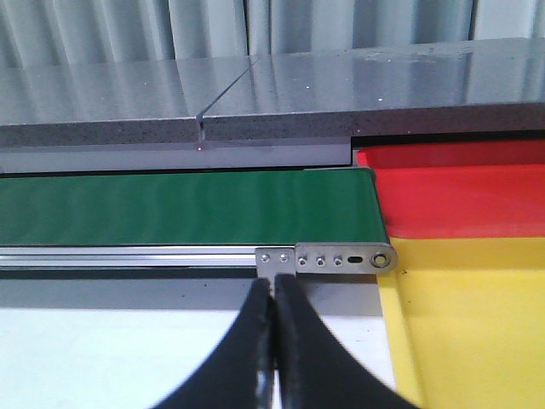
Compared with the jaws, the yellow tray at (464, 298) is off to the right.
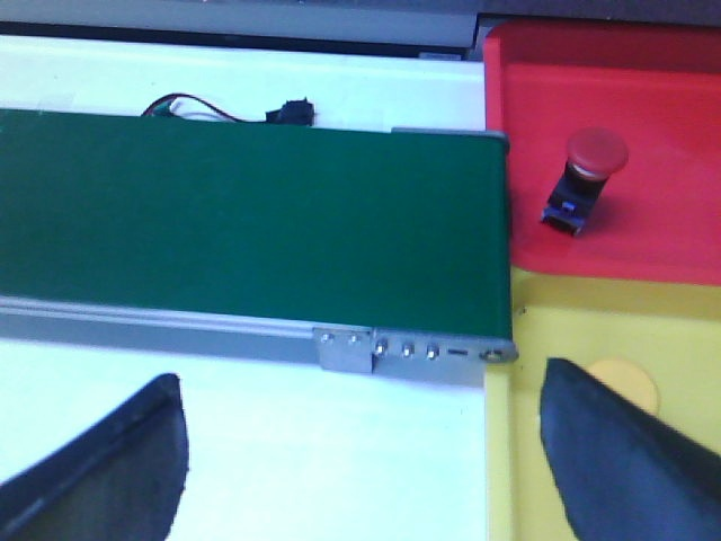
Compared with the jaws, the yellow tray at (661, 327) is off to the right.
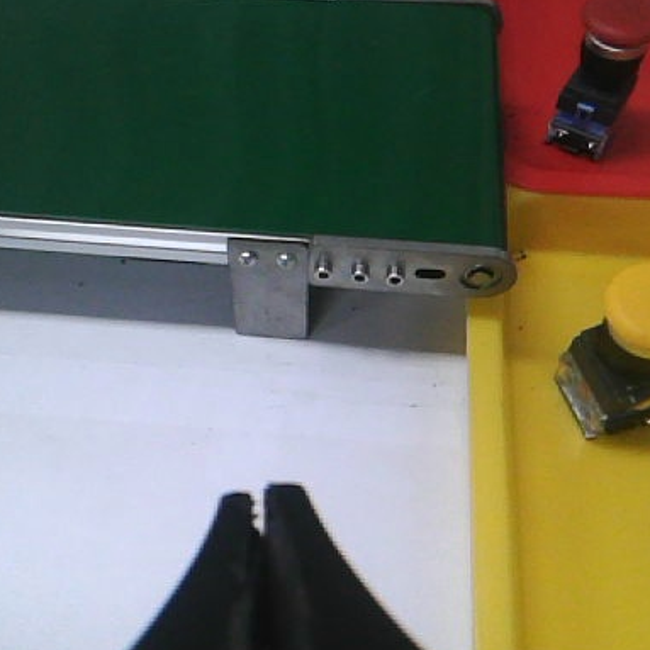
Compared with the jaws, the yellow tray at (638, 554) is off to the right.
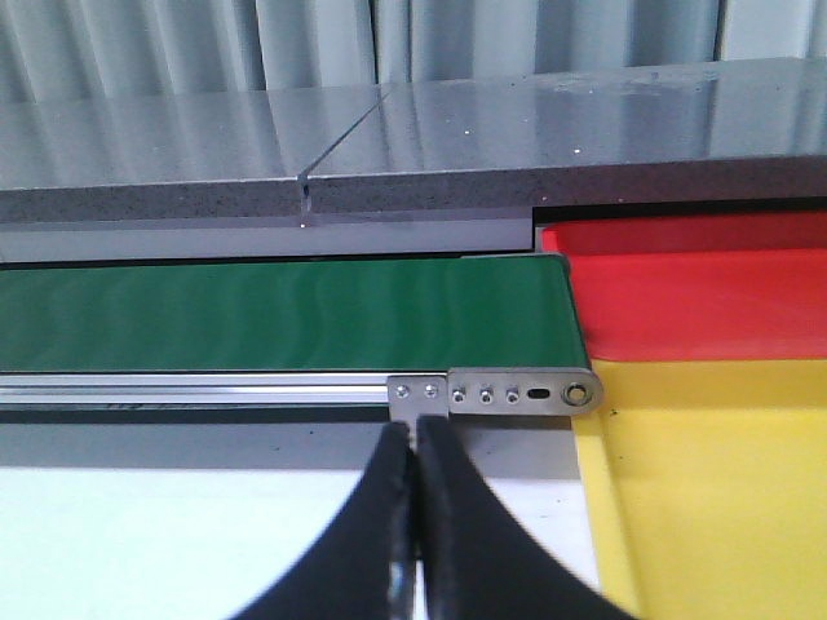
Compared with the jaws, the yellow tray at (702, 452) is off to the right.
